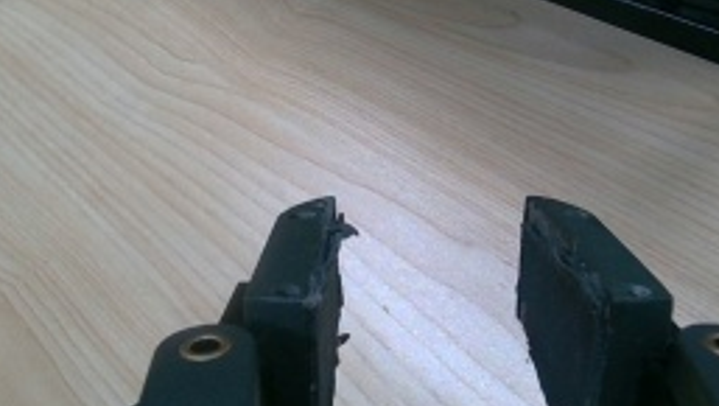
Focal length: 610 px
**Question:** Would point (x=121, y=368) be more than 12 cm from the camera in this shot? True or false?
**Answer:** True.

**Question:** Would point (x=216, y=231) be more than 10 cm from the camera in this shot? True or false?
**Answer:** True.

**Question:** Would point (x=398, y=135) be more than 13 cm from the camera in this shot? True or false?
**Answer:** True.

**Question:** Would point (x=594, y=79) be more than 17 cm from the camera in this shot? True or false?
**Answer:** True.

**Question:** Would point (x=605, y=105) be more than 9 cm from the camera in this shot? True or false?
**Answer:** True.

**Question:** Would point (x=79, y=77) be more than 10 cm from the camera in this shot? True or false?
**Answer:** True.

